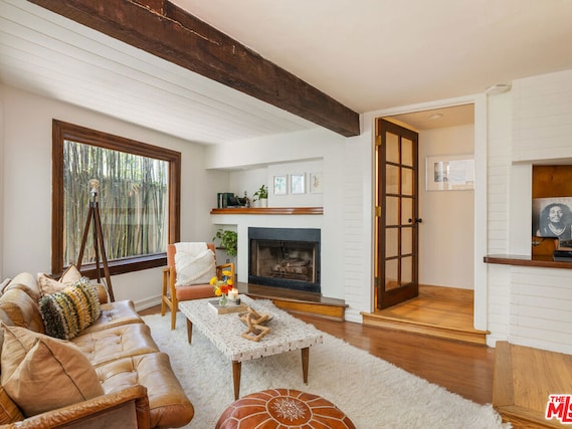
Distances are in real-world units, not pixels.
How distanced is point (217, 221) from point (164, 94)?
2589 mm

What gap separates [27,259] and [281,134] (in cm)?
321

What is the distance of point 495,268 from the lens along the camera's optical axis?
3157 millimetres

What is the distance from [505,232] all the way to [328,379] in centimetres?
214

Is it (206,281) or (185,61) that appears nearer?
(185,61)

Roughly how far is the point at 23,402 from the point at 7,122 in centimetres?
280

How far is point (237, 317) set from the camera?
2.65 metres

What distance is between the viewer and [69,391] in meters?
1.16

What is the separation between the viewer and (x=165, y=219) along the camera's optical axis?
15.6ft

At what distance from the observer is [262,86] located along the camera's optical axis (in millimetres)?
2378

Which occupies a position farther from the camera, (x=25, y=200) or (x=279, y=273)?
(x=279, y=273)

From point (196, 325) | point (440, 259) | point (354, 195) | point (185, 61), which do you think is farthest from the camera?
point (440, 259)

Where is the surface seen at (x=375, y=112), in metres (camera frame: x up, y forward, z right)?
(1.15, 3.72, 0.99)

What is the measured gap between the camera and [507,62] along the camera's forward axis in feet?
8.41

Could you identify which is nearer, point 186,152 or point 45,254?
point 45,254

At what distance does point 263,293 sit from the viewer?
4272 millimetres

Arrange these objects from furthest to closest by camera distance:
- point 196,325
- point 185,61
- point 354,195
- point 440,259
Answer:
point 440,259, point 354,195, point 196,325, point 185,61

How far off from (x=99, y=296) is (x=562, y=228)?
4133mm

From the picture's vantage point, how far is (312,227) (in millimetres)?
4323

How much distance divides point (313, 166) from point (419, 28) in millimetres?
2597

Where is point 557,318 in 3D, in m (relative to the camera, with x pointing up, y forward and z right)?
(-0.86, 2.81, 2.24)

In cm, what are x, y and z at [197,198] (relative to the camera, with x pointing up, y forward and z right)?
(25, 511, -140)

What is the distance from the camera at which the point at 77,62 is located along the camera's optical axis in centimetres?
235
